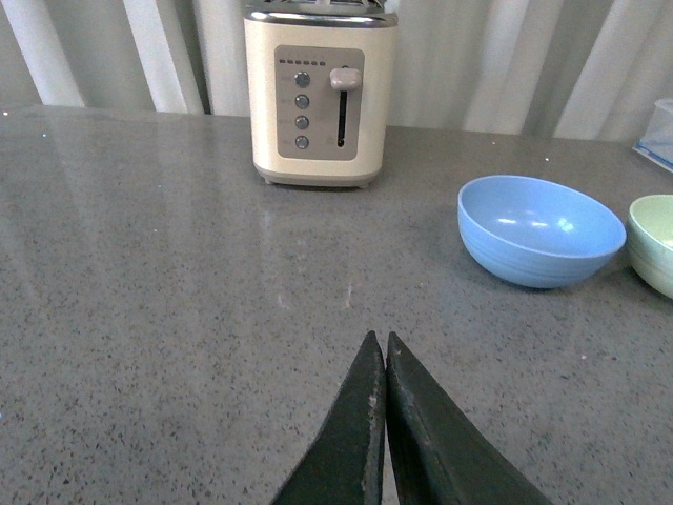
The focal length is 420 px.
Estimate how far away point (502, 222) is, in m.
0.408
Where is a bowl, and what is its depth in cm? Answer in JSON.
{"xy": [538, 234], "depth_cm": 39.7}
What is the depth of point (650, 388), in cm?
27.6
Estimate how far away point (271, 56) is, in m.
0.395
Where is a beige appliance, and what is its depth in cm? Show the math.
Position in the image: (319, 53)
Endpoints: (249, 93), (389, 93)
Size in the image = 389 - 249 = 140 px
True size ≈ 14.2 cm
Distance from the camera = focal length × true size / size in the image = 420 × 14.2 / 140 = 42.6 cm
